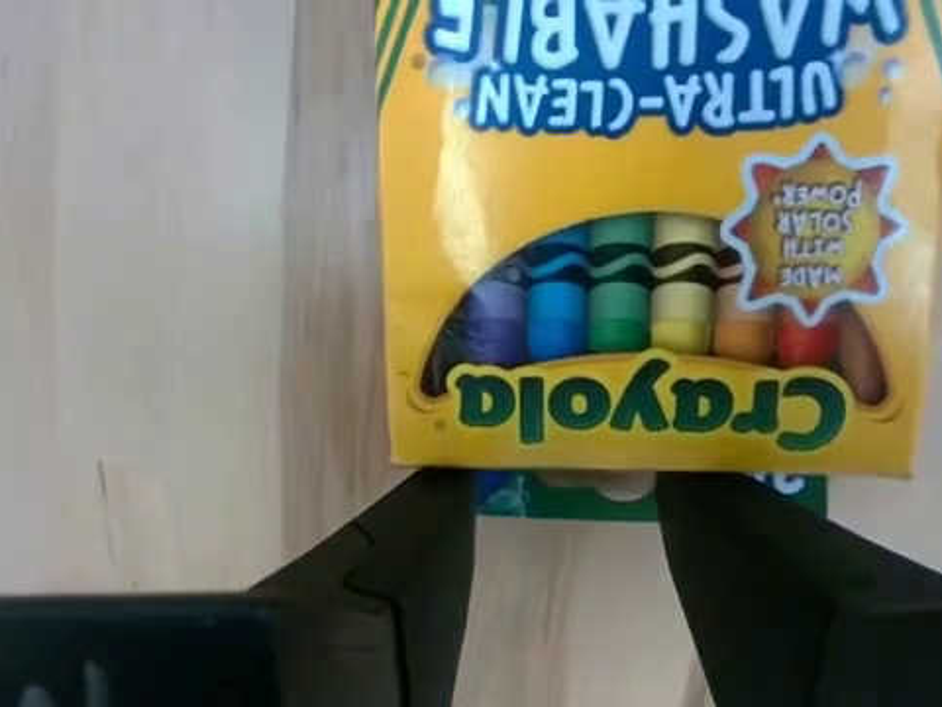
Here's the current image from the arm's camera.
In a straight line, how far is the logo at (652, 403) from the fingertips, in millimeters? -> ~32 millimeters
